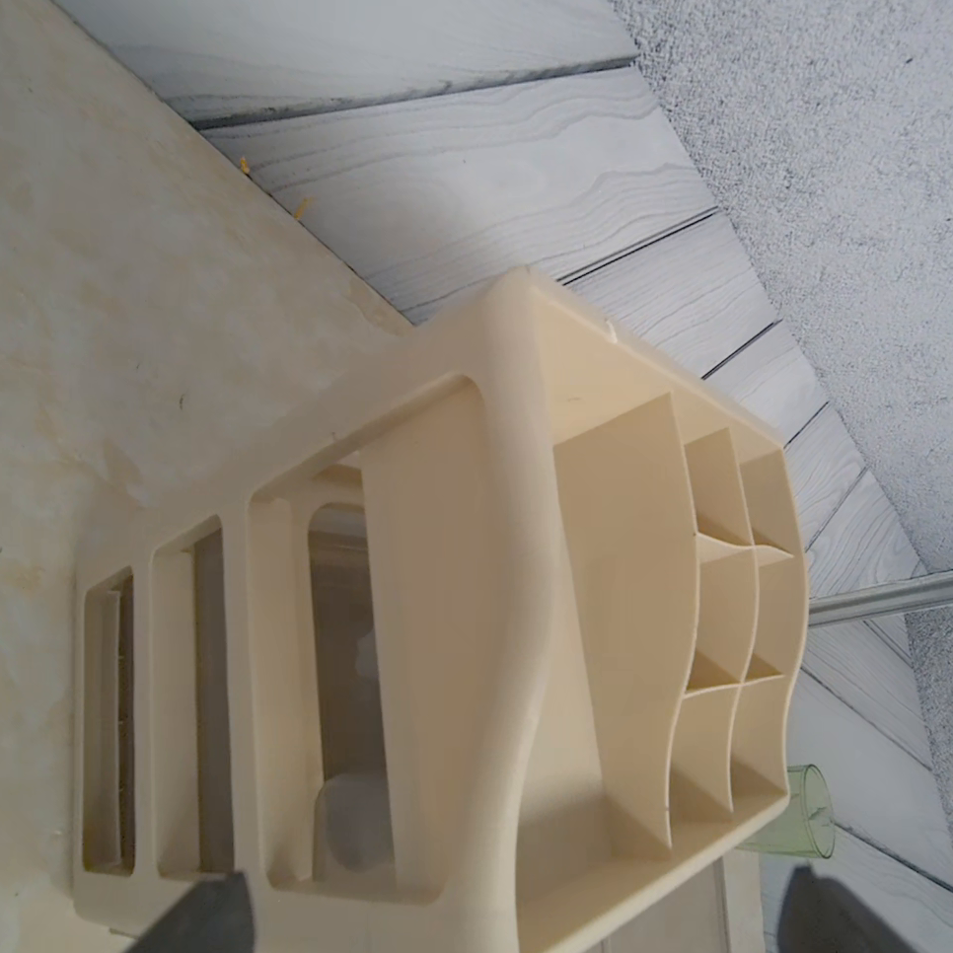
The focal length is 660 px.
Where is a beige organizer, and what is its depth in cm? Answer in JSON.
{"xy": [478, 588], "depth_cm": 16.1}
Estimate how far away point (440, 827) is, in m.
0.163
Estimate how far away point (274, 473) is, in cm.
21.1
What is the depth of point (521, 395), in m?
0.154
